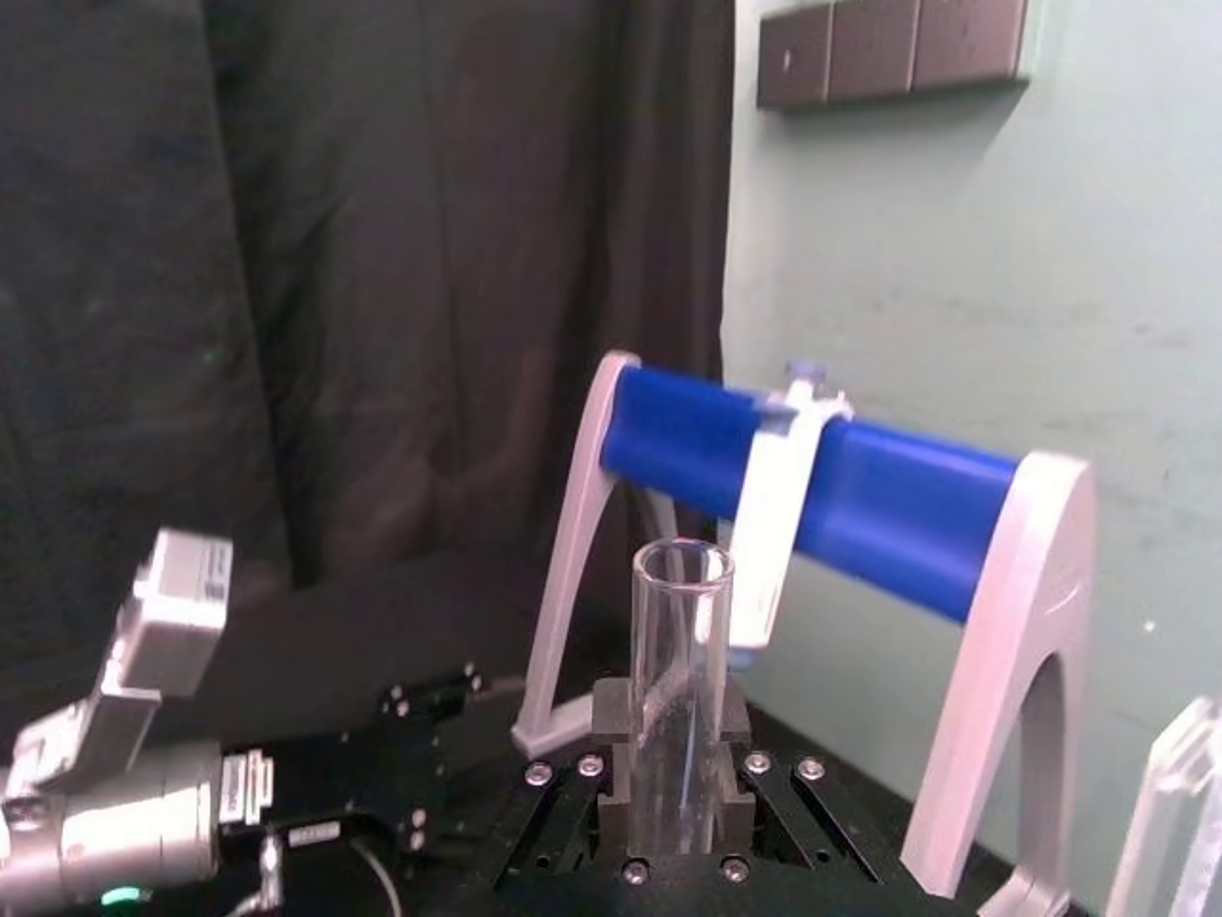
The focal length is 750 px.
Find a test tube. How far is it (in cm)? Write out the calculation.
Location: (676, 671)
Opposite edges: (631, 698), (723, 700)
Size in pixels = sqrt((723 - 631)^2 + (700 - 698)^2) = 92 px
Actual size: about 1.6 cm
Distance = focal length * actual size / size in pixels = 750 * 1.6 / 92 = 13.0 cm
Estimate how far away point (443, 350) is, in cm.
78.1
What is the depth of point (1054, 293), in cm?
62.7
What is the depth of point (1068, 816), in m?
0.371
